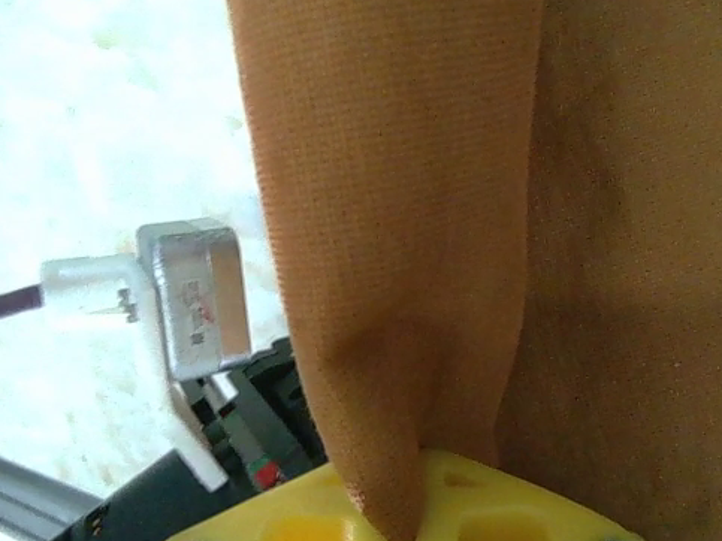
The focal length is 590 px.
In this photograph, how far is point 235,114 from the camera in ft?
0.90

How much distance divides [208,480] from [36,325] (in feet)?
0.97

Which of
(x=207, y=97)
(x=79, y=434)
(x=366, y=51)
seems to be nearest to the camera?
(x=366, y=51)

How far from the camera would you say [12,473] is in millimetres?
502

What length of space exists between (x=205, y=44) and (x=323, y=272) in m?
0.24

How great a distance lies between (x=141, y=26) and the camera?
291 millimetres

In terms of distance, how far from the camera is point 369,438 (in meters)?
0.07

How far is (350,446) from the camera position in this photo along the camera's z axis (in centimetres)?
7.0

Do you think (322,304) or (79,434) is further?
(79,434)

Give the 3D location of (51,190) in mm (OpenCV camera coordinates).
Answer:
(-189, -49, 366)

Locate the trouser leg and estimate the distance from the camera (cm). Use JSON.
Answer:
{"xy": [389, 193], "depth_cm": 6.8}

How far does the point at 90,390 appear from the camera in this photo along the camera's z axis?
15.96 inches

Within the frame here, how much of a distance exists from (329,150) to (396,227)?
0.01 metres

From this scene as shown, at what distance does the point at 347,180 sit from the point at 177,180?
0.26 meters

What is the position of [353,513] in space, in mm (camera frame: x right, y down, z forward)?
(-1, 29, 71)

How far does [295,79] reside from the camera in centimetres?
6.4

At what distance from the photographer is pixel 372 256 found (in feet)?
0.23

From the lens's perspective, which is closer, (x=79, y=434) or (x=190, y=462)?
(x=190, y=462)
